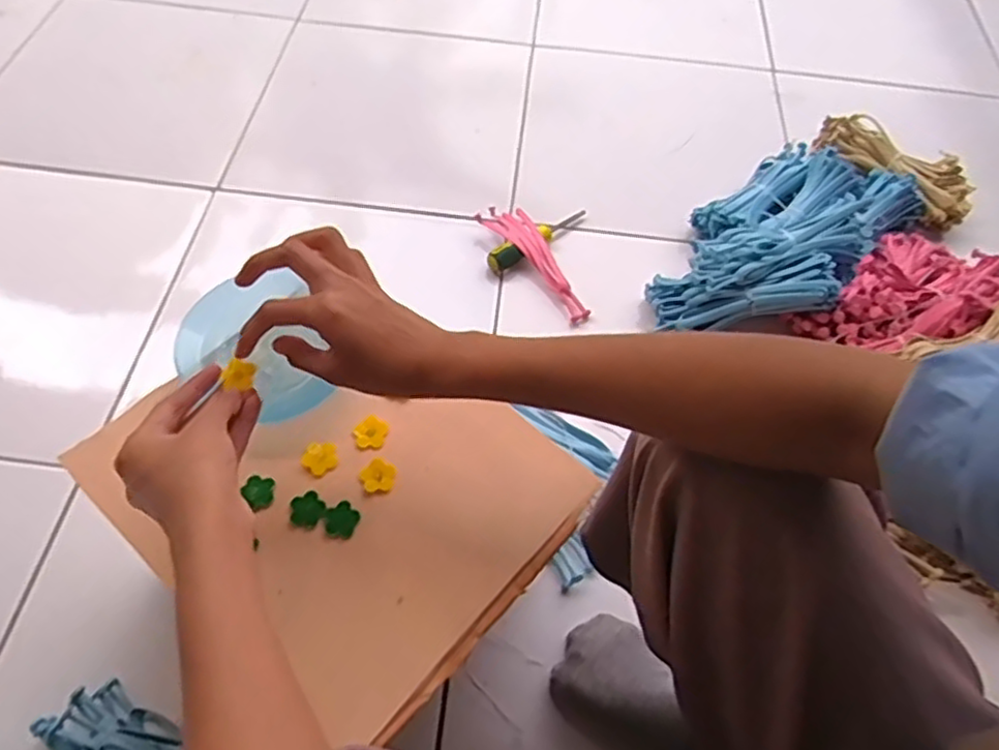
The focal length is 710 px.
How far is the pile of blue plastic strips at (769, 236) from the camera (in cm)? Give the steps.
Opposite edges: (660, 330), (884, 170)
Real size: about 34.4 cm
Size in pixels = sqrt((884 - 660)^2 + (330 - 170)^2) = 275 px
Distance from the camera = focal length * real size / size in pixels = 710 * 34.4 / 275 = 88.8 cm
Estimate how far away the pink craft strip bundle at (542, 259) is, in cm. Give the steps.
Opposite edges: (575, 212), (574, 325)
Real size: about 14.3 cm
Size in pixels = sqrt((575 - 574)^2 + (325 - 212)^2) = 113 px
Distance from the camera = focal length * real size / size in pixels = 710 * 14.3 / 113 = 89.8 cm
